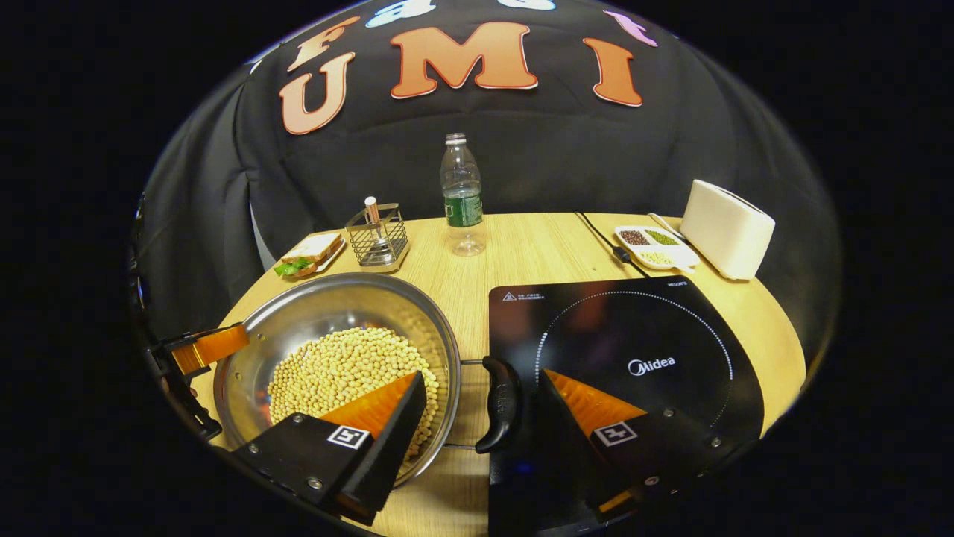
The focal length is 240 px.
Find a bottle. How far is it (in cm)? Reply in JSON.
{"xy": [458, 165], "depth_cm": 34.2}
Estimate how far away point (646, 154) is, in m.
0.510
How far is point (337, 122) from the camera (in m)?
0.458
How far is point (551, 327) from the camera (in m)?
0.213
